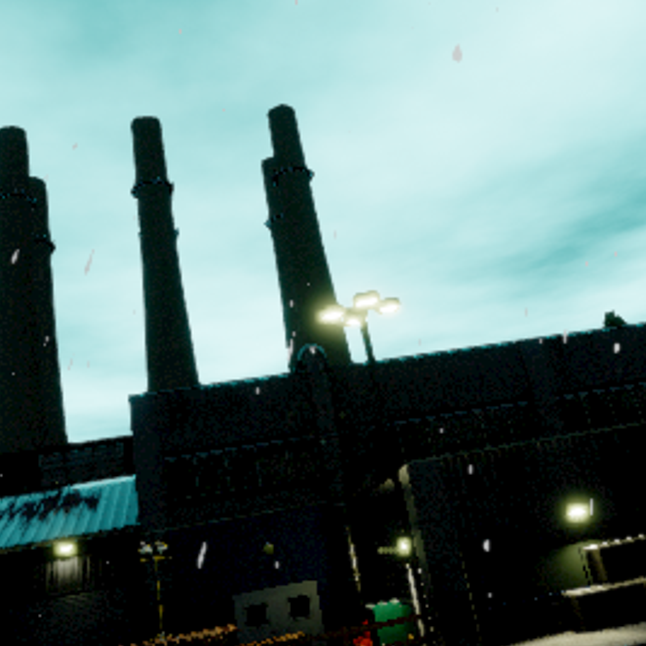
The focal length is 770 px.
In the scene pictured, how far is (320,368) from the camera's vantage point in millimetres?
30325

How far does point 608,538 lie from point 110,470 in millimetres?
24948

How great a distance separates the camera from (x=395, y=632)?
24.5 metres

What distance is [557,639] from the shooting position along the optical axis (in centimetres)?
2085

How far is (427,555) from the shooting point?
21.8 meters

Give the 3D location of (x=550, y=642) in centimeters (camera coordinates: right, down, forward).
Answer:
(574, 795, 2066)

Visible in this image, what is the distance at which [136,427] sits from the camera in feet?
97.4

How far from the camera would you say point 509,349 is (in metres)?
33.0

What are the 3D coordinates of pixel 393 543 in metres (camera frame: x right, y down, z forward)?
(2.27, 7.04, 26.25)

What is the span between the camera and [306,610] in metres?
28.9

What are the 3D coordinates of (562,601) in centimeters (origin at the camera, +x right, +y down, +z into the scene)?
(652, 745, 2215)

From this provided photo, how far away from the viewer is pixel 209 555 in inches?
1137

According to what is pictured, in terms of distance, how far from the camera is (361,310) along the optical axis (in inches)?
944
